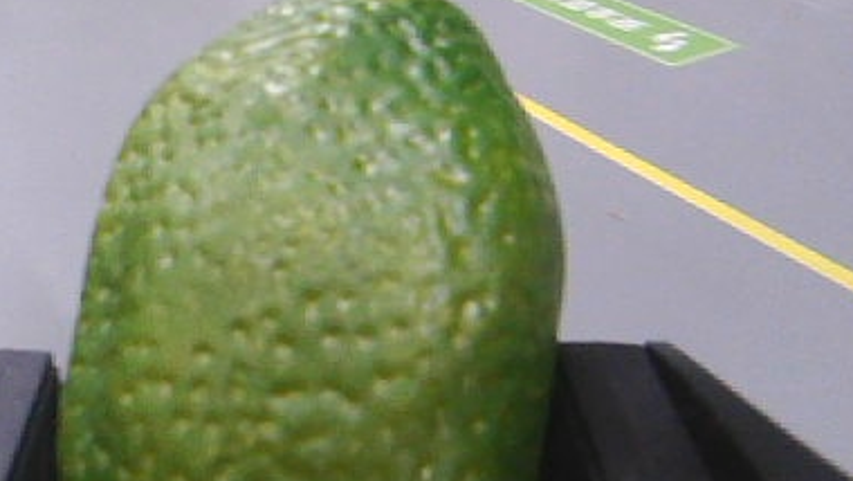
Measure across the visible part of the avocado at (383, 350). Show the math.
Actual span ≈ 4.6 cm
Opposite edges: (78, 313), (553, 372)
Apparent span = √((553 − 78)² + (372 − 313)²) = 479 px
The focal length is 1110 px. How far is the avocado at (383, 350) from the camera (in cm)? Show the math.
Distance from the camera = focal length × actual span / apparent span = 1110 × 4.6 / 479 = 10.7 cm
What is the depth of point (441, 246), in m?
0.10
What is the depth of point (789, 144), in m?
2.68
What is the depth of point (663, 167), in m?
2.60
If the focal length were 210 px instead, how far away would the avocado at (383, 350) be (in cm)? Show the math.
Distance from the camera = focal length × actual span / apparent span = 210 × 4.6 / 479 = 2.0 cm
